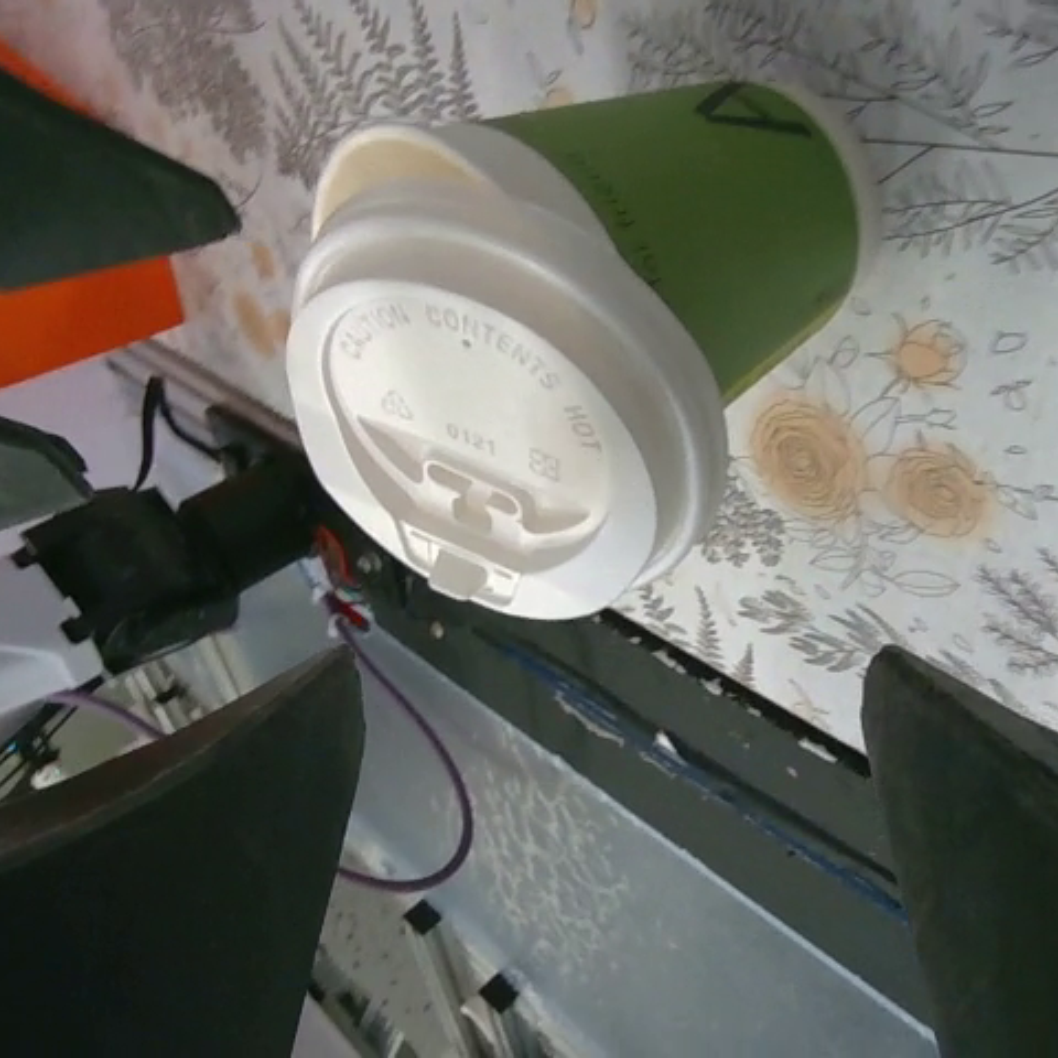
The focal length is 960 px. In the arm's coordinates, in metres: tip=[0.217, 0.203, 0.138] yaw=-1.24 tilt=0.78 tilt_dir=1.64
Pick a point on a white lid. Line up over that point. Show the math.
White lid: at (501, 375)
Where the gripper would land: (1007, 353)
Error right in the image ≈ -0.036 m
Error up in the image ≈ 0.030 m (measured parallel to the ground, though from here the point appears below the landing spot)
Image right, in the arm's axes = (cos(yaw), sin(yaw)) = (cos(-1.24), sin(-1.24)) = (0.325, -0.946)
Image up, in the arm's axes = (-sin(yaw), cos(yaw)) = (0.946, 0.325)
Move = error right × image right + error up × image up = -0.036 × (0.325, -0.946) + 0.030 × (0.946, 0.325) = (0.017, 0.044) m
New position = tip + move = (0.217, 0.203) + (0.017, 0.044) = (0.234, 0.247) m
Length of the move = √(0.017² + 0.044²) = 0.047 m
Lined up already (within 0.02 m)? 0.047 ≥ 0.02, so no
